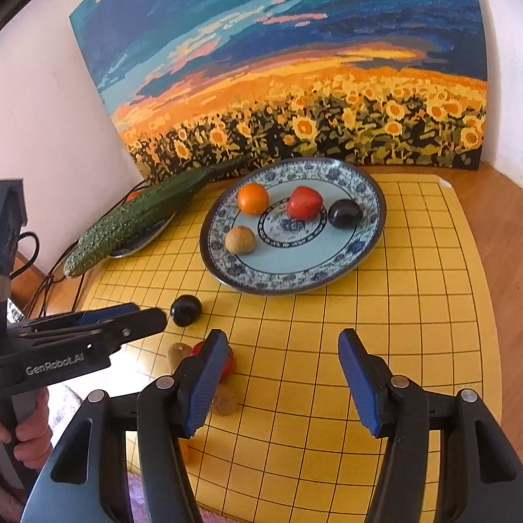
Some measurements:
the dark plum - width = 2.9 centimetres
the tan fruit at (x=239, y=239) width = 2.8 centimetres
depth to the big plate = 19.8 centimetres
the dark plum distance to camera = 19.2 centimetres
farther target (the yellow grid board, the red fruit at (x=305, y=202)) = The red fruit
